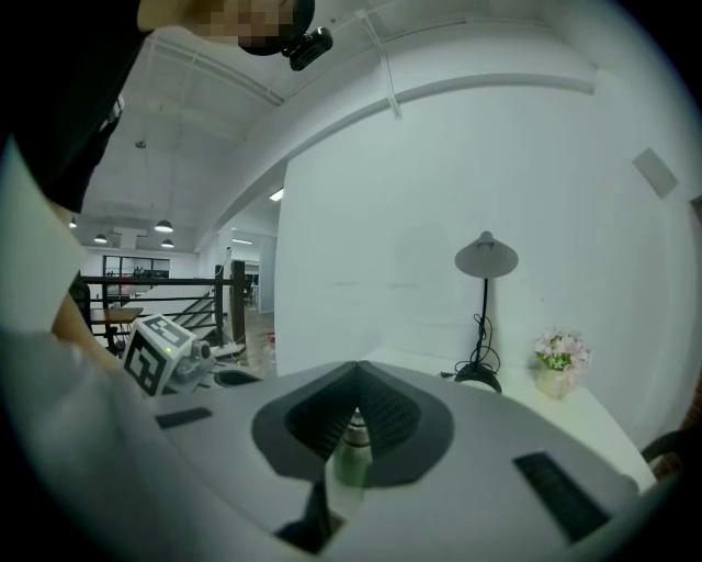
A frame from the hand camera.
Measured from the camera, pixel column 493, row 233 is 499 millimetres away.
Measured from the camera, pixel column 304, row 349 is 1033 millimetres away.
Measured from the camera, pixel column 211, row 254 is 4017 millimetres away.
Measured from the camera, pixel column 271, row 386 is 60 millimetres away.
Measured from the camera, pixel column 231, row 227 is 3732 millimetres away.
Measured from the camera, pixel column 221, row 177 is 3054 millimetres away.
